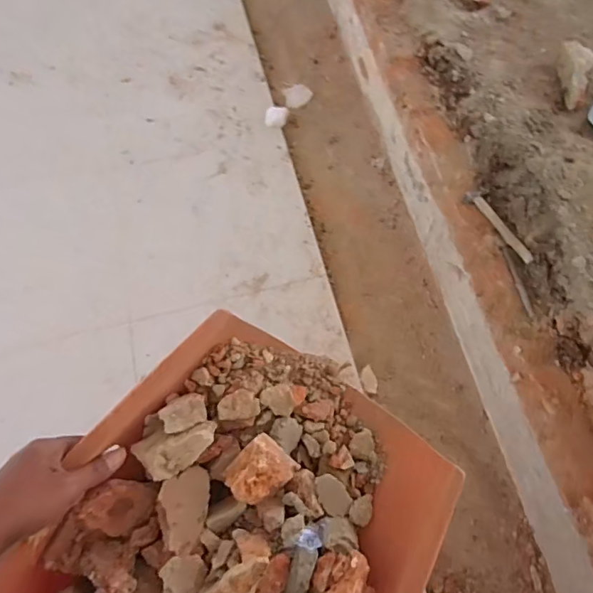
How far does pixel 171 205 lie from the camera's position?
1691 mm

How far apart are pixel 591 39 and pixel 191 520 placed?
1960mm

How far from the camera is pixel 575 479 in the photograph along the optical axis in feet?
3.297

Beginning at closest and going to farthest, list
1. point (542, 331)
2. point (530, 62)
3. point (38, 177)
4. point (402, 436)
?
point (402, 436), point (542, 331), point (530, 62), point (38, 177)

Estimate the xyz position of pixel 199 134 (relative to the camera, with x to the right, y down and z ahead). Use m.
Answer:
(-0.336, -0.586, 1.827)

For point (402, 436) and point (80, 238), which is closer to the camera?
point (402, 436)

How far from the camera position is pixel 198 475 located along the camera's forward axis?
509 millimetres

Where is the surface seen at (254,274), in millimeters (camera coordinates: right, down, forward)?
(-123, -71, 1580)

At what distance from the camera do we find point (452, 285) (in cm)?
138.2

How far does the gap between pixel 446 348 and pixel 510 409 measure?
303 millimetres

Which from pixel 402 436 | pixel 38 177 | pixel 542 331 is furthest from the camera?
pixel 38 177

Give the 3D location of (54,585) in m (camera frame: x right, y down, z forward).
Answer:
(-0.235, 0.288, 0.535)

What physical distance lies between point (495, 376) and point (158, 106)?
1531 mm

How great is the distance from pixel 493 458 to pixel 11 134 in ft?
6.470

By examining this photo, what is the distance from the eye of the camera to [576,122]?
1.395m

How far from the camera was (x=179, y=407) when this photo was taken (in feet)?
1.683

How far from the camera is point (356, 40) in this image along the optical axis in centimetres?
180.9

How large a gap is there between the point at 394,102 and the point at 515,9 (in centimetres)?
63.9

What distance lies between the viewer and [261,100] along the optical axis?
1.890 m

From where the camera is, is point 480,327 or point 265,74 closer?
point 480,327

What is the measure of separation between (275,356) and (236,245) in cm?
110.3

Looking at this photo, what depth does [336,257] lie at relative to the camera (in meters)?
1.597

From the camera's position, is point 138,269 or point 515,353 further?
point 138,269
